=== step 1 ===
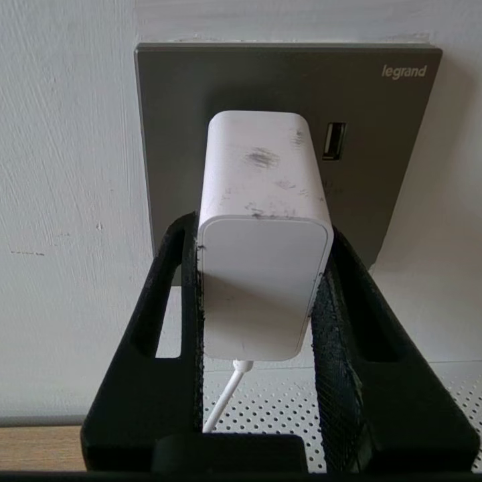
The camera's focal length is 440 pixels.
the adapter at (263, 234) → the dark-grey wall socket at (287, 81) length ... 5 centimetres
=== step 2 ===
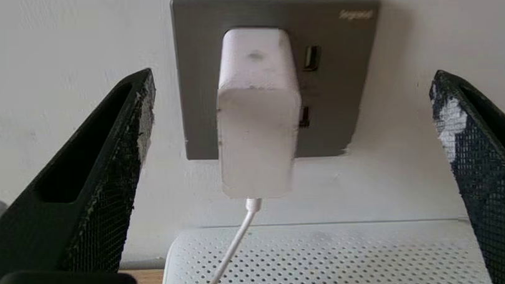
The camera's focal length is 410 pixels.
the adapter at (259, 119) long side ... 7 centimetres
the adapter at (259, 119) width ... 3 centimetres
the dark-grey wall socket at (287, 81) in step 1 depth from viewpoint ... 12 centimetres
